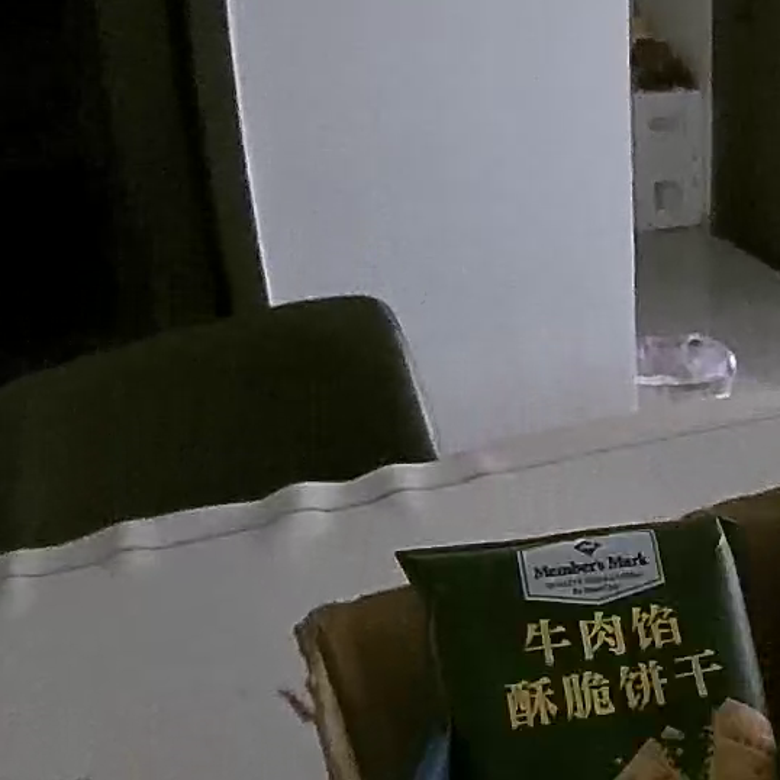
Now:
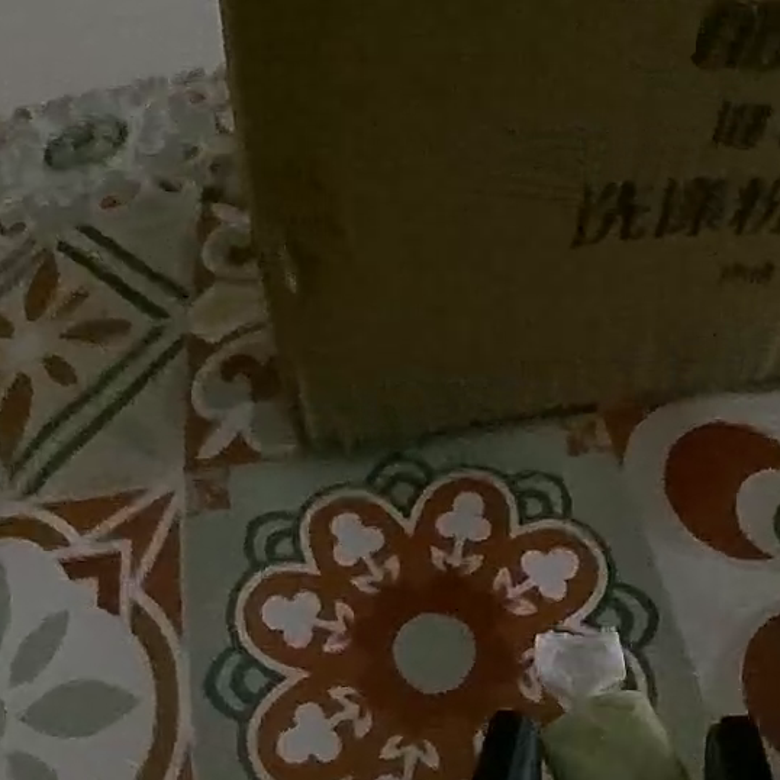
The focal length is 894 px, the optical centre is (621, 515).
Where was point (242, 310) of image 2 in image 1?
out of view
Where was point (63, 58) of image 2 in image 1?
[195, 775]
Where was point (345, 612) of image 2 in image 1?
out of view
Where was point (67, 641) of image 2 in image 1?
out of view
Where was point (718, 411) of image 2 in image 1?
out of view
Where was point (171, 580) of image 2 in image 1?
out of view
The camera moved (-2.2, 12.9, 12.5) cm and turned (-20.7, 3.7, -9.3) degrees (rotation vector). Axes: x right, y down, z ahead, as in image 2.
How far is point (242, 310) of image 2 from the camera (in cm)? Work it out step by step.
Same point in image 1: out of view, so can't triangulate
Depth by eye ~ 20.0 cm
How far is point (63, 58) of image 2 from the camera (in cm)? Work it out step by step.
Same point in image 1: (195, 775)
Lens distortion: too large to triangulate
Depth by eye ~ 27.1 cm
